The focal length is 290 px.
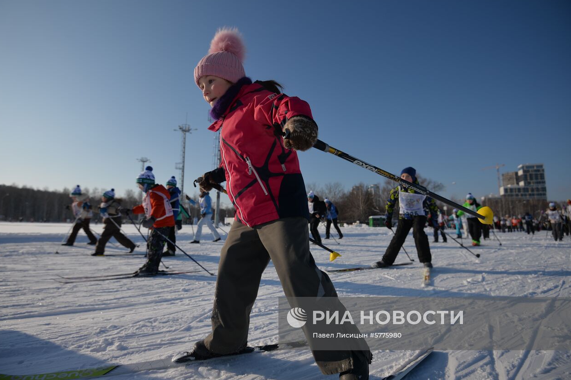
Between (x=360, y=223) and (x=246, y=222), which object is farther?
(x=360, y=223)

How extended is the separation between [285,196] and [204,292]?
8.91ft

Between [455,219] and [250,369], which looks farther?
[455,219]

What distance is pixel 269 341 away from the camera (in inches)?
88.4

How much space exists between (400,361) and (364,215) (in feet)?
182

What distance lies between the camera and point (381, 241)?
12902 millimetres

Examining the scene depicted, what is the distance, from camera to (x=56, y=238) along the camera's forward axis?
11.9 meters

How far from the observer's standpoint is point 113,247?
984 cm

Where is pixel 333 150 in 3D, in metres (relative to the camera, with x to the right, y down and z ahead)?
(0.34, -0.28, 2.07)

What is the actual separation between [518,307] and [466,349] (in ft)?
4.80

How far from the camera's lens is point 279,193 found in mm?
1641

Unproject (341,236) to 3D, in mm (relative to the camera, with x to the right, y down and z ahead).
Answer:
(2733, 2281, 14376)

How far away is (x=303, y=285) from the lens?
146cm

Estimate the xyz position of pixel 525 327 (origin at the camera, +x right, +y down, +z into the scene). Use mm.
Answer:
(2017, 1158, 2530)

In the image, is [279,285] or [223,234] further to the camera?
[223,234]

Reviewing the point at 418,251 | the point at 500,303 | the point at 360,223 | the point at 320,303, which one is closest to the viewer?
the point at 320,303

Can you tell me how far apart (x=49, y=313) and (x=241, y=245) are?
2512 mm

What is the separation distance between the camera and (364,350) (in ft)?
4.68

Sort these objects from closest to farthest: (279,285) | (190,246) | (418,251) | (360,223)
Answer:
(279,285) < (418,251) < (190,246) < (360,223)

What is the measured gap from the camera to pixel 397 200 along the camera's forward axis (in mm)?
6351

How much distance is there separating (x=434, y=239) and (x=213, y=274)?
11034mm

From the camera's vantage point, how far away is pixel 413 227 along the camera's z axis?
217 inches

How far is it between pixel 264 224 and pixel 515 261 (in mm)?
7215
